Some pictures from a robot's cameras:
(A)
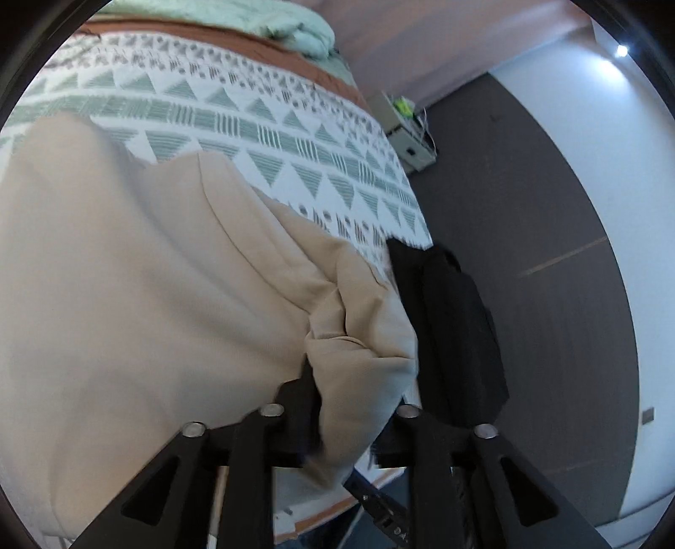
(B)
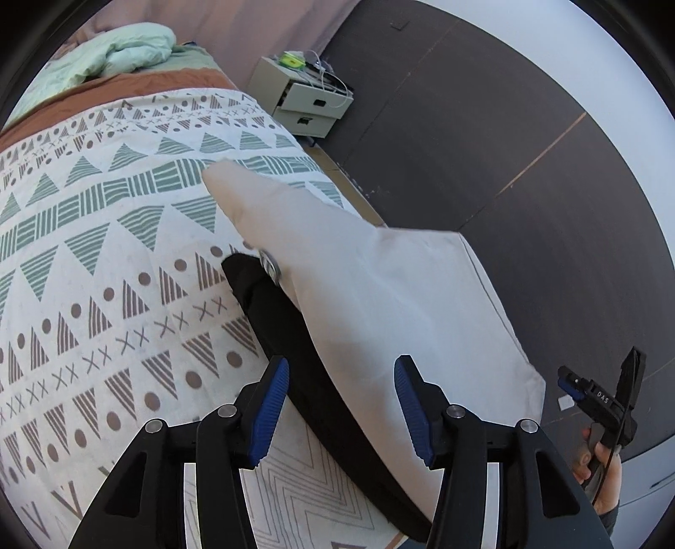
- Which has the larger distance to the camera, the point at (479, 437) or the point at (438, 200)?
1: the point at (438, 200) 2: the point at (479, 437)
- 1
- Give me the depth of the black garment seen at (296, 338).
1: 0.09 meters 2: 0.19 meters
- 2
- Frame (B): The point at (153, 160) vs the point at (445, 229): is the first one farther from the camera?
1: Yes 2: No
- 2
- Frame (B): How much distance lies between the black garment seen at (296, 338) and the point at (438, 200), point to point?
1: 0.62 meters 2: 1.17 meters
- 2
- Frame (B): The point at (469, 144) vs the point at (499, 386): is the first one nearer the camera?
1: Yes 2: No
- 2
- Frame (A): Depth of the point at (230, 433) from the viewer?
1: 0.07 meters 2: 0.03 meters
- 1
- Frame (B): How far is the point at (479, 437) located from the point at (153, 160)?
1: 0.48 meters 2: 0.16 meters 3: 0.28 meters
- 1
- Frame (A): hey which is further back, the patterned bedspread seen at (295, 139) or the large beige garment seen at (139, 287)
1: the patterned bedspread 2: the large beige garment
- 1
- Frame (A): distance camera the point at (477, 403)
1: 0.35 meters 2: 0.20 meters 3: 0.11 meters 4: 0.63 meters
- 1
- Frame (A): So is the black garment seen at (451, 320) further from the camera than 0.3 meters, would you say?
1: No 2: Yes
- 2
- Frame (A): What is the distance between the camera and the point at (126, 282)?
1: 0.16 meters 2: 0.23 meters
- 1
